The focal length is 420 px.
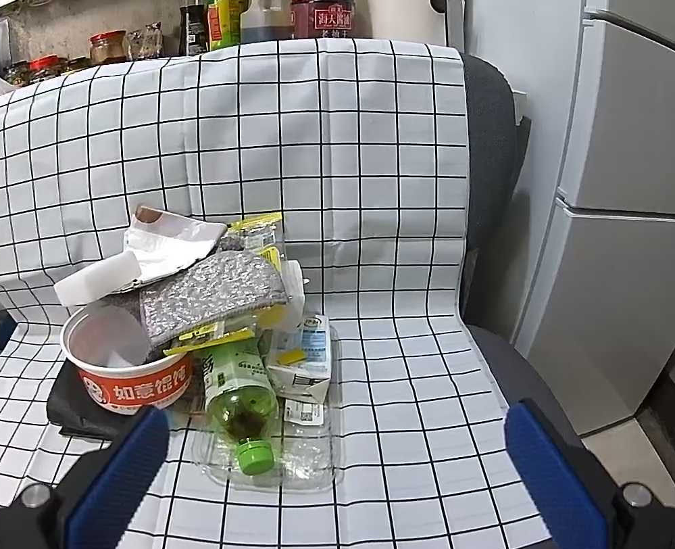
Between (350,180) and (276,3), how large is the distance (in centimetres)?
48.7

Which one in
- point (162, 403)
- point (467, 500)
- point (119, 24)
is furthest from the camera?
point (119, 24)

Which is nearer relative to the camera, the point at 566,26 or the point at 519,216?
the point at 566,26

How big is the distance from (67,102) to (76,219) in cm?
14.8

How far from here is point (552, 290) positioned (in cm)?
55.5

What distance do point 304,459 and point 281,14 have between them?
0.757 m

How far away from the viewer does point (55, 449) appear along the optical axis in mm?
334

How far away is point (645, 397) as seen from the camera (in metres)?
0.887

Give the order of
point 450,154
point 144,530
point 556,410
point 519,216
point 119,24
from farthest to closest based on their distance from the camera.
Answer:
1. point 119,24
2. point 519,216
3. point 450,154
4. point 556,410
5. point 144,530

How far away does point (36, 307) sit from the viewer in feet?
1.619

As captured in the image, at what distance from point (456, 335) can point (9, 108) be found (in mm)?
670

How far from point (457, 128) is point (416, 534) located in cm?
43.6

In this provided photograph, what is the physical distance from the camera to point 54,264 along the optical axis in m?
0.444

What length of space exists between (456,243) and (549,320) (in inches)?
8.71

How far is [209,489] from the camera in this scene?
12.35 inches

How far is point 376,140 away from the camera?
0.471 meters

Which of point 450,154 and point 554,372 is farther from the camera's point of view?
point 554,372

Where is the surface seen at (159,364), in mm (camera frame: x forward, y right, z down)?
(324, -150, 75)

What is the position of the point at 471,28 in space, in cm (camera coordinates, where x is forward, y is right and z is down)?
(69.0, 26.3, -48.9)

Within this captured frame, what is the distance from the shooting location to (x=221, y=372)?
1.143 feet

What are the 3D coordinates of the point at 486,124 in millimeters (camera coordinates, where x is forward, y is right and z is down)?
(471, 184, -187)

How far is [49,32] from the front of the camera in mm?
685

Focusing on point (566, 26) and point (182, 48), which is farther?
point (182, 48)
